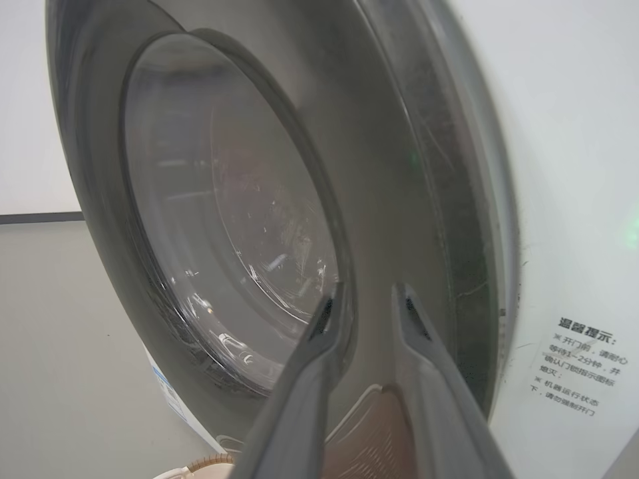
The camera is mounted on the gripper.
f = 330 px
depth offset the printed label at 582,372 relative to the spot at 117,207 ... -0.222 meters.
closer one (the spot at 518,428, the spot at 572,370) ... The spot at 572,370.
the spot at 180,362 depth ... 0.372 meters.
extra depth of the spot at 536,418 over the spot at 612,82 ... 0.060 meters.
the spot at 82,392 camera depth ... 0.726 meters.
